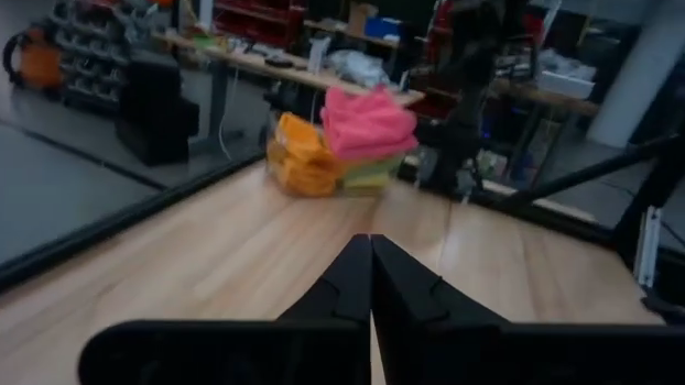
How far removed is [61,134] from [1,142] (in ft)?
1.103

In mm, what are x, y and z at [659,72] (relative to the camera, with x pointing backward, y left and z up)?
(-3639, -3258, 1241)

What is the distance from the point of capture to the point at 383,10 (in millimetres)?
3943

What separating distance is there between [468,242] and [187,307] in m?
0.428

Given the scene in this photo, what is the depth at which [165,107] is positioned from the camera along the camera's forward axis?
2.599 metres

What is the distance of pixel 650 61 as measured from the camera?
3.645 metres

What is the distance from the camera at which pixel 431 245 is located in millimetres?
547

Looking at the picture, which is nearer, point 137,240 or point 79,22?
point 137,240

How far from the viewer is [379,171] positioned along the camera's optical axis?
2.254 ft

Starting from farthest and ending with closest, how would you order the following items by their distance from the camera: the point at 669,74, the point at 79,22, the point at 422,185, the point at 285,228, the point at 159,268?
the point at 669,74 > the point at 79,22 > the point at 422,185 > the point at 285,228 > the point at 159,268

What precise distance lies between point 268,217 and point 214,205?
7.8cm

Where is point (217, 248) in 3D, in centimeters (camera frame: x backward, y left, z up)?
(-42.8, 15.0, -6.7)

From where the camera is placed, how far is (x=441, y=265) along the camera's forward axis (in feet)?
1.645

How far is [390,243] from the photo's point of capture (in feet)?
0.319

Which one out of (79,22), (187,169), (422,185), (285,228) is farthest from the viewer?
(79,22)

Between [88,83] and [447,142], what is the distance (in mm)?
3508

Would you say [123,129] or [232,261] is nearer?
[232,261]

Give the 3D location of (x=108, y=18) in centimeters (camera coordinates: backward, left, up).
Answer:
(-293.4, 194.5, 145.1)

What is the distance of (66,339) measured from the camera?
289 mm

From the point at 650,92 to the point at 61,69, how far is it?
5.746 meters

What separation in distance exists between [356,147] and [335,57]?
259.2cm

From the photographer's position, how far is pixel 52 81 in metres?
3.214
